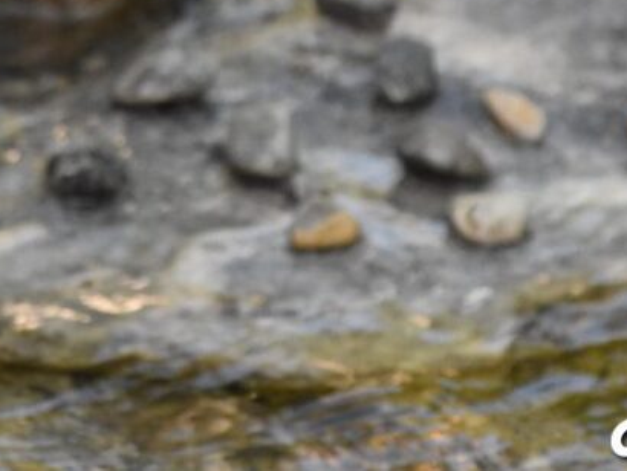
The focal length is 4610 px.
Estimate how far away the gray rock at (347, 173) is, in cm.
639.8
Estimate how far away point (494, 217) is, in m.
6.06
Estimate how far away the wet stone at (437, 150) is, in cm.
635.9
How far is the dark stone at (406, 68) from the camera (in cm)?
670.7
